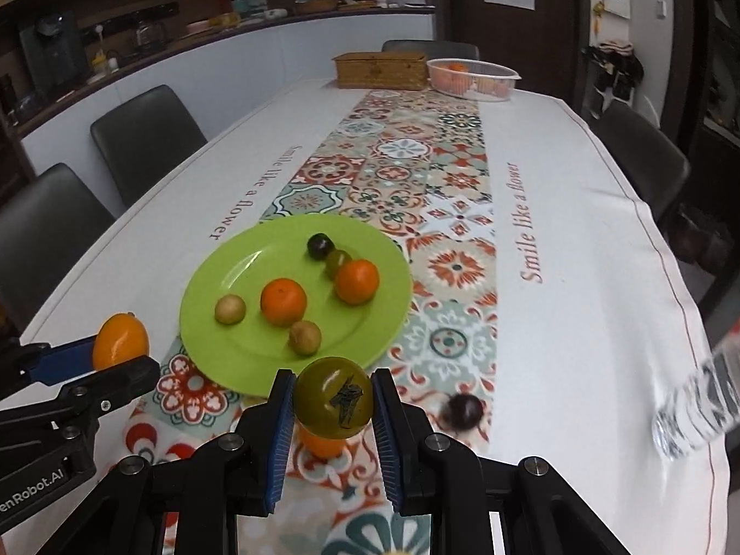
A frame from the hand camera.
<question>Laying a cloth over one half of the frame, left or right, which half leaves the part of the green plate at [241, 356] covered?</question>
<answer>left</answer>
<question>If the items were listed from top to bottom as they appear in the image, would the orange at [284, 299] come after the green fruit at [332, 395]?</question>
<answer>no</answer>
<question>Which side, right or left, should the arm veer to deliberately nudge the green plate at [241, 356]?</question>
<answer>left</answer>
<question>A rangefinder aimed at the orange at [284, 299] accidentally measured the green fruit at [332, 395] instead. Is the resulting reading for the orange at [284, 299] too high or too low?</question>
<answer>too low</answer>
